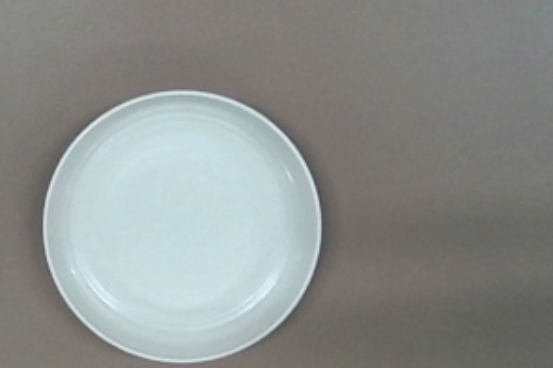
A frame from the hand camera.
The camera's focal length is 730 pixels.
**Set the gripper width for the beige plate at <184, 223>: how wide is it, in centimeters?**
20.0

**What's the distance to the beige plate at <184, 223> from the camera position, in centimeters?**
53.5

